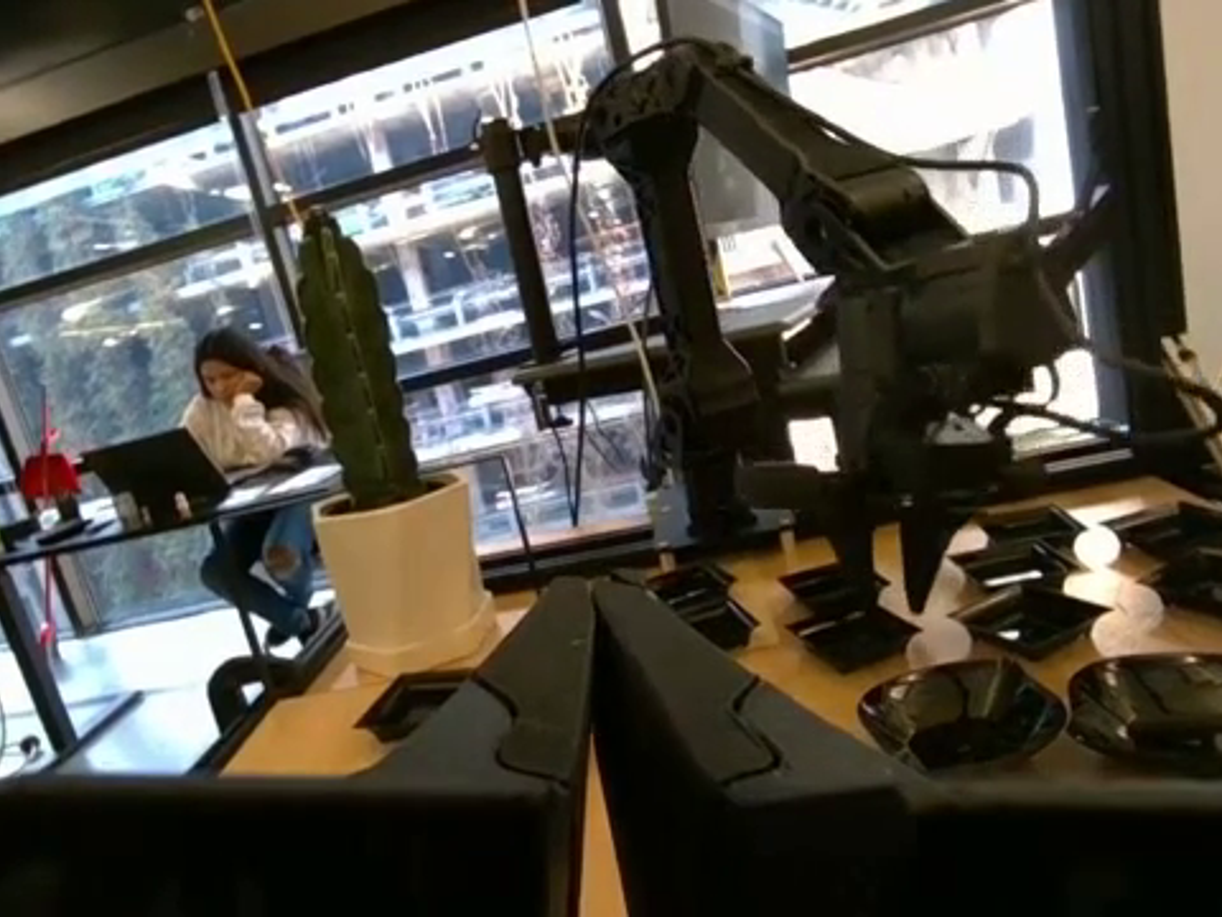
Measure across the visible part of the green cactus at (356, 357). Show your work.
Real size ≈ 6.2 cm
Edge pixels: (315, 367), (392, 350)
Size in pixels = sqrt((392 - 315)^2 + (367 - 350)^2) = 79 px
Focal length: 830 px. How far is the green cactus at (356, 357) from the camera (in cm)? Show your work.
Distance from the camera = focal length * real size / size in pixels = 830 * 6.2 / 79 = 65.1 cm
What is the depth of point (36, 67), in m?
3.060
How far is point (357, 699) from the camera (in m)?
0.639
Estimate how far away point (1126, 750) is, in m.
0.376
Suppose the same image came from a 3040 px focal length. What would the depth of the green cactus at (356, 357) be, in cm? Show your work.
Distance from the camera = focal length * real size / size in pixels = 3040 * 6.2 / 79 = 238.6 cm
